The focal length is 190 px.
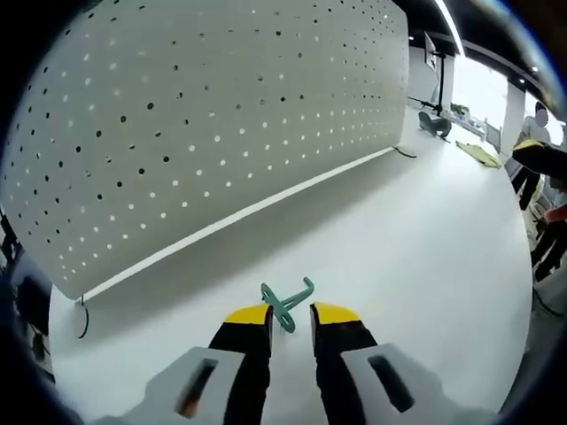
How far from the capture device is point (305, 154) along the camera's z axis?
0.233m

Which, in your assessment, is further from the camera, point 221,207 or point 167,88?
point 221,207

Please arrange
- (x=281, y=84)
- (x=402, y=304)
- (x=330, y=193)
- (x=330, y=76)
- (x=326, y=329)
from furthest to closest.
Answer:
(x=330, y=193), (x=330, y=76), (x=281, y=84), (x=402, y=304), (x=326, y=329)

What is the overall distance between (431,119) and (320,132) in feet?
2.184

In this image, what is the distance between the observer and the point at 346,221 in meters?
0.210

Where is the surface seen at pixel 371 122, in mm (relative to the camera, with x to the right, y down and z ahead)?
(148, -167, 279)

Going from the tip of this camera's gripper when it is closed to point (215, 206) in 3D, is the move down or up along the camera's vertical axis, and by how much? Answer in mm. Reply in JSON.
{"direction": "up", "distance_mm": 62}

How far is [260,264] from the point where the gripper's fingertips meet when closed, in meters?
0.055

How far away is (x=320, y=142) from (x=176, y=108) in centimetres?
18.1

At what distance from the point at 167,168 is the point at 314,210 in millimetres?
169

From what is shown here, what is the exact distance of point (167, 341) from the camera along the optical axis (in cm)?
11.1

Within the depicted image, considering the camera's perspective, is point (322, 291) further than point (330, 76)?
No

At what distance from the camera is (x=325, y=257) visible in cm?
17.7

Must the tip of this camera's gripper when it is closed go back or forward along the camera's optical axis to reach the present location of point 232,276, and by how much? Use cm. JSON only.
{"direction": "forward", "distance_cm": 4.0}

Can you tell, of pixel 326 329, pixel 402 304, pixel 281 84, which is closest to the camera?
pixel 326 329

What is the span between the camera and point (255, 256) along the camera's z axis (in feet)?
0.595

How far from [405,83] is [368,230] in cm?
36.6

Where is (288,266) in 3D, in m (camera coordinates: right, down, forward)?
(0.000, 0.046, 0.170)

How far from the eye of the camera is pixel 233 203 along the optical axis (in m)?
0.208

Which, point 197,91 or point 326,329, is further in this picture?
point 197,91

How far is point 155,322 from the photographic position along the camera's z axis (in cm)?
12.2

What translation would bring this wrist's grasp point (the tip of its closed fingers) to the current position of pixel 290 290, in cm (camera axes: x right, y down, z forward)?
(0.4, 1.3, 2.8)

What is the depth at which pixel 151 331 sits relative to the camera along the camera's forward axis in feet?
0.375

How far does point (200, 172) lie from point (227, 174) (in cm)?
3.0

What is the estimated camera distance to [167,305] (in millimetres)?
138

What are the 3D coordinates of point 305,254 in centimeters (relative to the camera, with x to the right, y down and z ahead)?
(1.7, 3.7, 18.1)

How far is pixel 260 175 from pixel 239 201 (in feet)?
0.126
